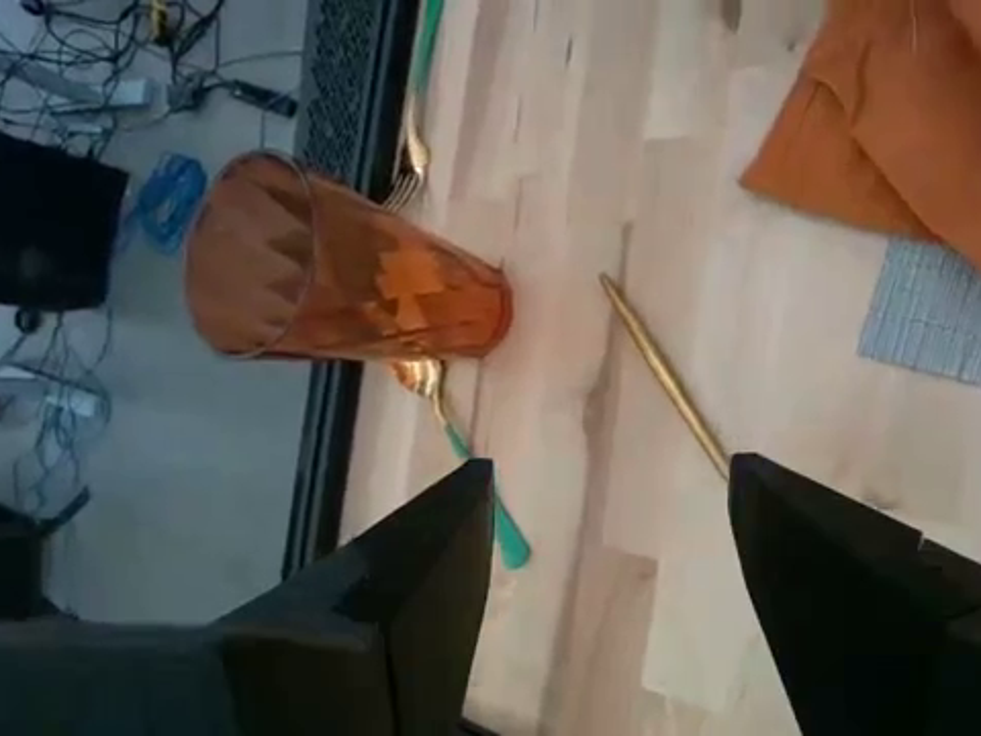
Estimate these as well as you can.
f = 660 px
Printing this photo line by line beginning at the top, would the teal-handled utensil located at x=511, y=540 start printing earlier than the gold stick located at x=667, y=377?
No
Where should a robot be, right or left of the gold stick located at x=667, y=377, to push it away from the side edge of the picture it's nearest?
Right
Splitting the image down the middle and listing items per half, on which half's list, right or left, does the gold stick located at x=667, y=377 not appear?
Left
